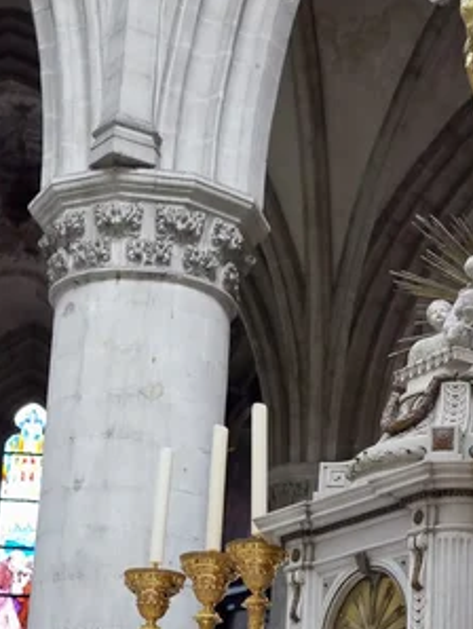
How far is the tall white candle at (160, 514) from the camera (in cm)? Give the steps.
Edge pixels: (166, 448), (155, 566)
Physical size ~ 33.2 cm
Apparent size = sqrt((166 - 155)**2 + (566 - 448)**2) = 119 px
Focal length ~ 2110 px
Depth = focal length * physical size / apparent size = 2110 * 33.2 / 119 = 588.7 cm
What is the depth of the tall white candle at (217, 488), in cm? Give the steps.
Edge pixels: (221, 424), (212, 550)
Physical size ~ 35.2 cm
Apparent size = sqrt((221 - 212)**2 + (550 - 424)**2) = 126 px
Depth = focal length * physical size / apparent size = 2110 * 35.2 / 126 = 589.5 cm
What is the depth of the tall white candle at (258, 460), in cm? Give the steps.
Edge pixels: (257, 402), (257, 533)
Physical size ~ 35.1 cm
Apparent size = 533 - 402 = 131 px
Depth = focal length * physical size / apparent size = 2110 * 35.1 / 131 = 565.4 cm
